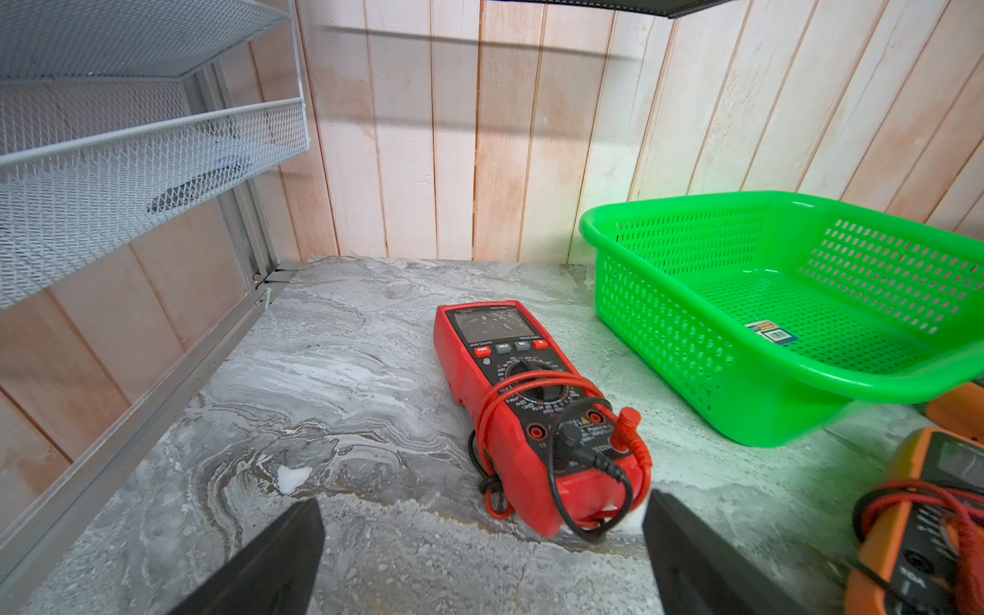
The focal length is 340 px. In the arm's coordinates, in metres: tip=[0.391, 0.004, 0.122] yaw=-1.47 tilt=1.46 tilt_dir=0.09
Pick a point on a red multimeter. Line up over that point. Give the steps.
Red multimeter: at (569, 466)
Spot straight below the gripper: below the picture
Error right in the picture ~ 0.043 m
Error up in the picture ~ 0.050 m
Picture right, in the arm's axes = (cos(yaw), sin(yaw)) = (cos(-1.47), sin(-1.47)) = (0.101, -0.995)
Picture up, in the arm's axes = (-sin(yaw), cos(yaw)) = (0.995, 0.101)
Move = error right * picture right + error up * picture up = 0.043 * (0.101, -0.995) + 0.050 * (0.995, 0.101) = (0.054, -0.038) m
Goal = tip + move = (0.391, 0.004) + (0.054, -0.038) = (0.445, -0.034) m
Distance to move = sqrt(0.054**2 + (-0.038)**2) = 0.066 m
Lined up to begin with (within 0.02 m)? 0.066 >= 0.02, so no
